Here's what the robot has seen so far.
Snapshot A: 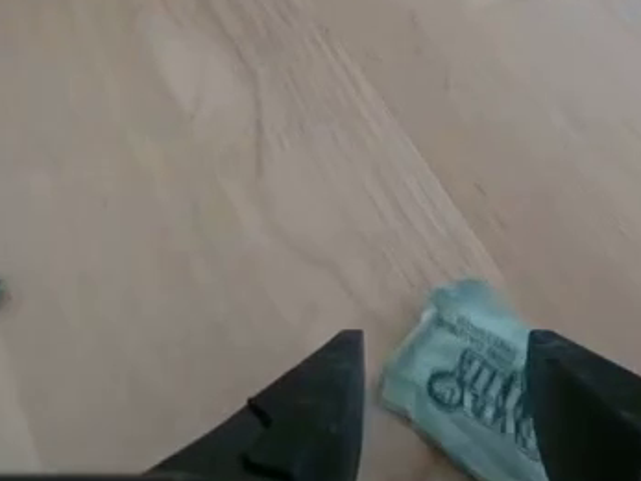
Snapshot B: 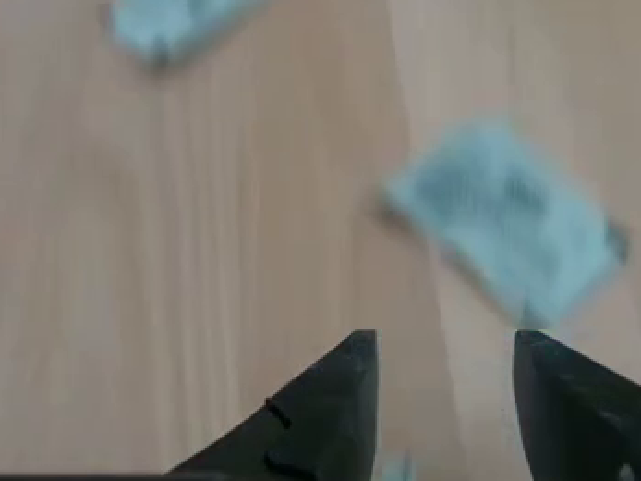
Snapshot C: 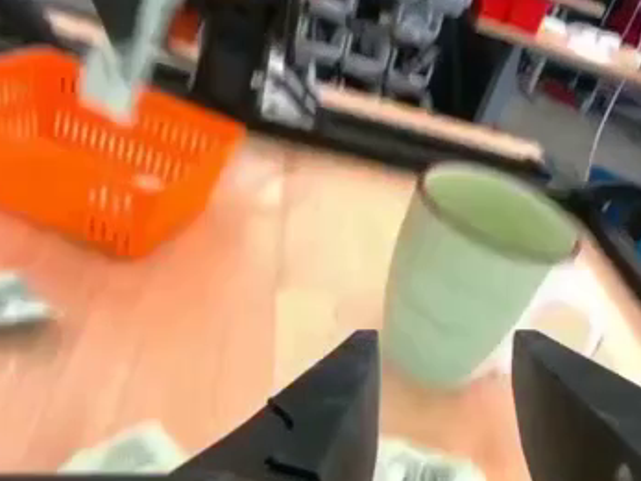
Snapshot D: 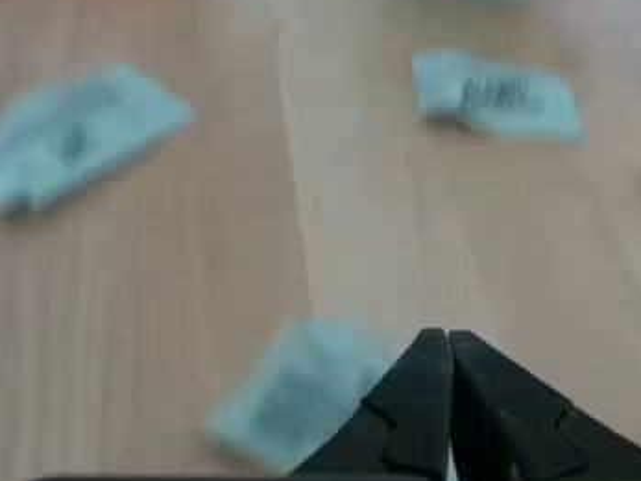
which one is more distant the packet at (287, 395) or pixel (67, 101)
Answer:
pixel (67, 101)
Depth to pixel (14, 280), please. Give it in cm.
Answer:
14.8
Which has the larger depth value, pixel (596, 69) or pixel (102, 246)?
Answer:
pixel (596, 69)
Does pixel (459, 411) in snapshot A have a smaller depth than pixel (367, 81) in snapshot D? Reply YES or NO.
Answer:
YES
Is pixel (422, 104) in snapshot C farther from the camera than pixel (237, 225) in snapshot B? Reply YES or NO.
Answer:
YES
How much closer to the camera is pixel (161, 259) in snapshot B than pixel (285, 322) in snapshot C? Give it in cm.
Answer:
18.7
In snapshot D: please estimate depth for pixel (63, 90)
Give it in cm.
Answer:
18.7
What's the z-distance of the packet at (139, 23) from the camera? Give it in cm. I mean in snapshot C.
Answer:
19.4
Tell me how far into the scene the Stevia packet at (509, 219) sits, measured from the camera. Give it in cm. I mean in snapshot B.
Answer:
14.8
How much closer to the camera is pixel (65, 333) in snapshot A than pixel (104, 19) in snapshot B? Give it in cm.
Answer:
8.5
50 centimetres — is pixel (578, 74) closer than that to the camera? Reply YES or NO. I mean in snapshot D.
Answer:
YES
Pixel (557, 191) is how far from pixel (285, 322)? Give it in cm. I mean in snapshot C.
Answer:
36.2
